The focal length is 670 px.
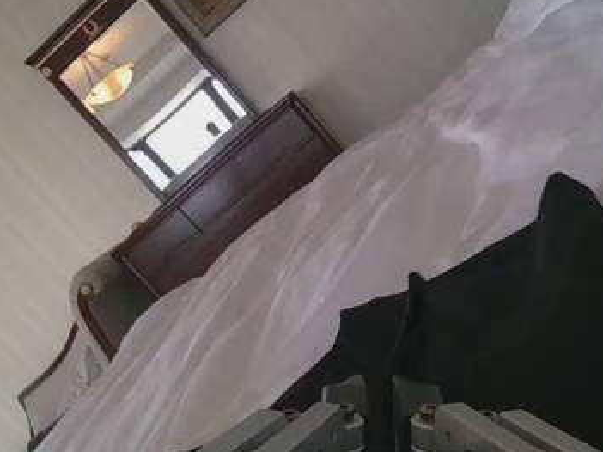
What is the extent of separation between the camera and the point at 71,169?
361.7 centimetres

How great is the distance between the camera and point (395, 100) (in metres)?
3.455

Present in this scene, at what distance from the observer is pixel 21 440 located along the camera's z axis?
3.900 m

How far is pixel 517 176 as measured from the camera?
0.513 metres

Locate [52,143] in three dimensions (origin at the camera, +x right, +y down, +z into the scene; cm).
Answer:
(-128.9, -42.7, 359.6)

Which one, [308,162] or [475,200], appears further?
[308,162]

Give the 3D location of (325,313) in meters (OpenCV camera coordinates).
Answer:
(0.020, 0.070, 0.536)

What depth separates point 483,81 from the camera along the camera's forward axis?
104.3cm

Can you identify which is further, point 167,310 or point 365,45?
point 365,45

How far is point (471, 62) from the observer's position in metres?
1.439

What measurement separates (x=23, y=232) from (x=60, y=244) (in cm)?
20.8

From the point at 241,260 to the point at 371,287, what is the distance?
691 millimetres

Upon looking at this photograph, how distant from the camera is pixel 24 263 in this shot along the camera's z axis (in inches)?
146.79

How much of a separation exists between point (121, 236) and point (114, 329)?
71.8cm

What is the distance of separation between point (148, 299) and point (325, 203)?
96.96 inches

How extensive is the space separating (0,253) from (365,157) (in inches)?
118.27

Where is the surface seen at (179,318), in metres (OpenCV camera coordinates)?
(-0.221, 0.170, 1.243)

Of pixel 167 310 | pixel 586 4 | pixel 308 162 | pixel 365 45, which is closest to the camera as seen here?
pixel 586 4

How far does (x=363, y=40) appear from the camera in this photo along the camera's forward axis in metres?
3.412

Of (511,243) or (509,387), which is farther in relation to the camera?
(511,243)

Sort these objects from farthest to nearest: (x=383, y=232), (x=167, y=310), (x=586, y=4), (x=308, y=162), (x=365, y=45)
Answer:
1. (x=365, y=45)
2. (x=308, y=162)
3. (x=167, y=310)
4. (x=586, y=4)
5. (x=383, y=232)

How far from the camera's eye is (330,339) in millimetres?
487

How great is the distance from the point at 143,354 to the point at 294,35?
254.1 cm
